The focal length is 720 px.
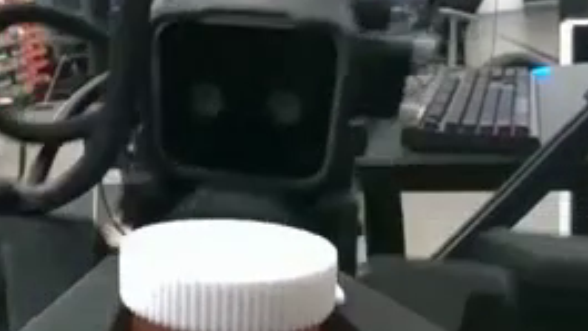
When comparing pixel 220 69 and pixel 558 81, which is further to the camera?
pixel 558 81

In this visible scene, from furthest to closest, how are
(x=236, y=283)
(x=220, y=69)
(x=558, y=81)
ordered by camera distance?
(x=558, y=81)
(x=220, y=69)
(x=236, y=283)

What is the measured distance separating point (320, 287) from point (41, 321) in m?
0.032

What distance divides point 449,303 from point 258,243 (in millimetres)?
72

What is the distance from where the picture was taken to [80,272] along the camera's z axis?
15.2cm

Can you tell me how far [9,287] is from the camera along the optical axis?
0.483 ft

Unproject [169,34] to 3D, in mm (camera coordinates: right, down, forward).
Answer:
(-28, -30, 161)

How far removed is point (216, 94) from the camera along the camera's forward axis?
6.63 inches

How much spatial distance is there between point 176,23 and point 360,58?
43 mm

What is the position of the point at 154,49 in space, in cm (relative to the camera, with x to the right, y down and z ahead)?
(-3.2, -2.6, 16.1)

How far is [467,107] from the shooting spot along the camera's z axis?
1.045 m

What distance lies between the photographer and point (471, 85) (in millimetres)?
1189

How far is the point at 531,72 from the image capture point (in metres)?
1.296

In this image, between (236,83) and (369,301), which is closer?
(369,301)

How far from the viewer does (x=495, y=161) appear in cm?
91.4

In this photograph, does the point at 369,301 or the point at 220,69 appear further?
the point at 220,69

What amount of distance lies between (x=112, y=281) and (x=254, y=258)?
2.0cm

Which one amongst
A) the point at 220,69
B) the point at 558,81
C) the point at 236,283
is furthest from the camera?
the point at 558,81

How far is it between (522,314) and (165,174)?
0.084 m

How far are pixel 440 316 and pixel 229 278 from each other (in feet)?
0.269

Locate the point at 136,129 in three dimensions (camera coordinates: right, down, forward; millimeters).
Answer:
(-38, -8, 168)

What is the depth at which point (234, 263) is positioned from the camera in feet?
0.279

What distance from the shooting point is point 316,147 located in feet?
0.573
